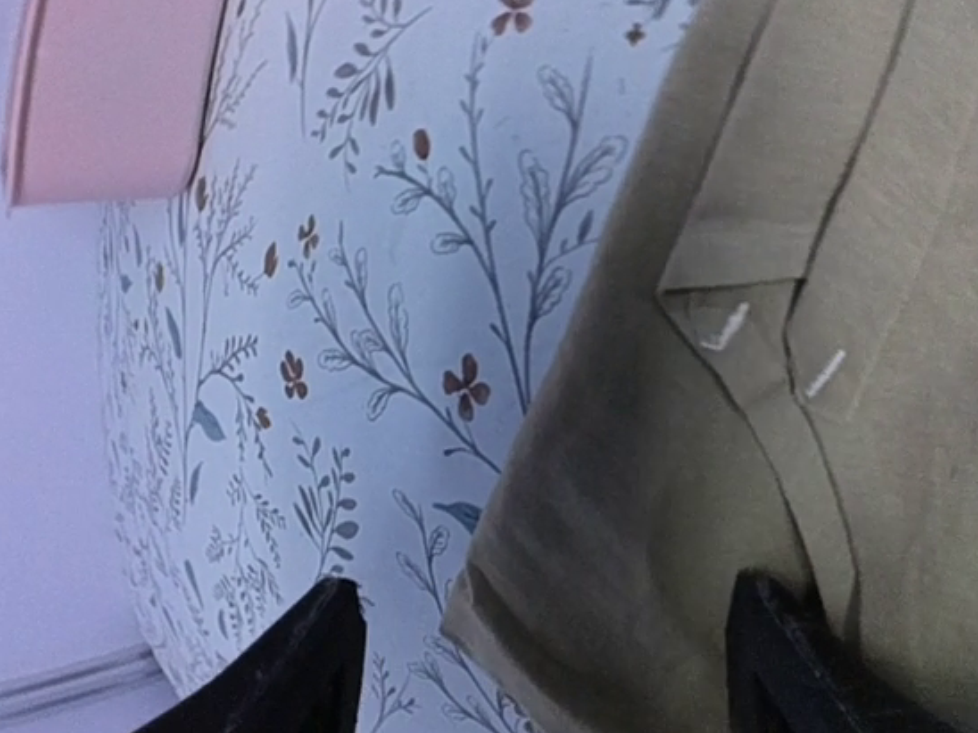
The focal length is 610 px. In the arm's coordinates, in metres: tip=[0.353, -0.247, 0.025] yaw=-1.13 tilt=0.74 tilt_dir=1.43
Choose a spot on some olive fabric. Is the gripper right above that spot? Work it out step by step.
Olive fabric: pixel (834, 377)
Where the gripper would land: (595, 579)
Error right in the image ≈ 0.040 m
Error up in the image ≈ 0.042 m
Image right, in the arm's axes = (cos(yaw), sin(yaw)) = (cos(-1.13), sin(-1.13)) = (0.427, -0.904)
Image up, in the arm's axes = (-sin(yaw), cos(yaw)) = (0.904, 0.427)
Move = error right × image right + error up × image up = 0.040 × (0.427, -0.904) + 0.042 × (0.904, 0.427) = (0.055, -0.018) m
Goal = tip + move = (0.353, -0.247) + (0.055, -0.018) = (0.408, -0.265) m
Distance to move = √(0.055² + (-0.018)²) = 0.058 m
Lined up (within 0.02 m)? 0.058 ≥ 0.02, so no
